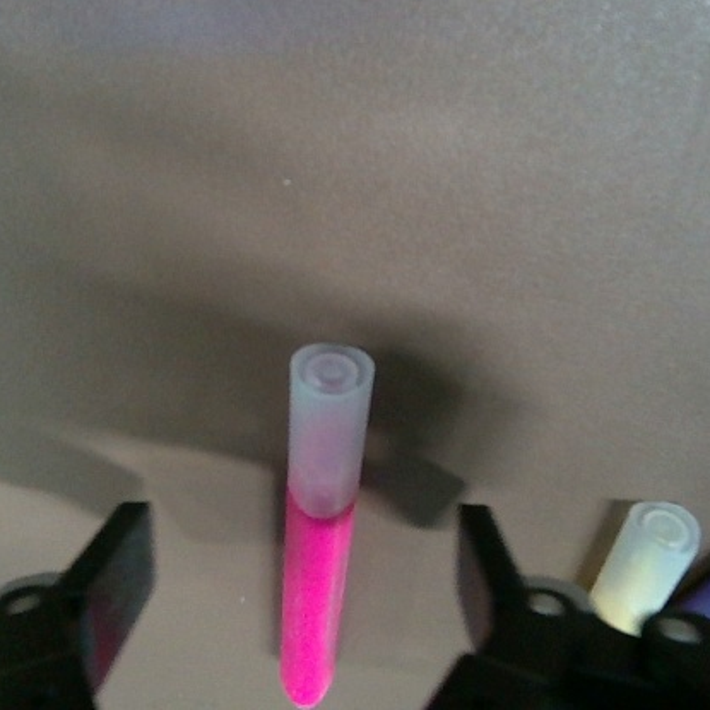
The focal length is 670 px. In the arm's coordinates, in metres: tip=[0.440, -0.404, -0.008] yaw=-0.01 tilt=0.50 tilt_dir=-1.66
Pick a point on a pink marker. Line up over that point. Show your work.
Pink marker: pixel (317, 591)
Where the gripper would land: (303, 557)
Offset right in the picture ≈ 0.003 m
Offset up in the picture ≈ -0.005 m
Picture right, in the arm's axes = (cos(yaw), sin(yaw)) = (cos(-0.01), sin(-0.01)) = (1.000, -0.010)
Picture up, in the arm's axes = (-sin(yaw), cos(yaw)) = (0.010, 1.000)
Move = offset right * picture right + offset up * picture up = 0.003 * (1.000, -0.010) + (-0.005) * (0.010, 1.000) = (0.003, -0.005) m
New position = tip + move = (0.440, -0.404) + (0.003, -0.005) = (0.443, -0.409) m
Distance to move = sqrt(0.003^2 + (-0.005)^2) = 0.006 m
Already lined up (within 0.02 m)? 0.006 < 0.02, so yes
